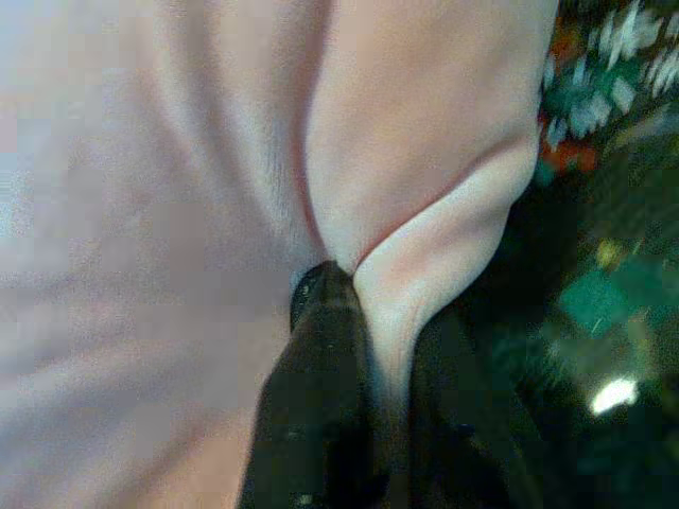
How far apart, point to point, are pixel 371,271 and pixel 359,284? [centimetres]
0.3 centimetres.
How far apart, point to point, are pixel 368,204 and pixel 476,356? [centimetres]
3.2 centimetres.
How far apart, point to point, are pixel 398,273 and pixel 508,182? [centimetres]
2.7 centimetres.
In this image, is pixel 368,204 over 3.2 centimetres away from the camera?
Yep.
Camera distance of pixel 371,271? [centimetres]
7.7 centimetres.
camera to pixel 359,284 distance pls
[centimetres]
7.8 centimetres.
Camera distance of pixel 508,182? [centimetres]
7.9 centimetres.
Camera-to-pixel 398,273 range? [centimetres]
7.5 centimetres.
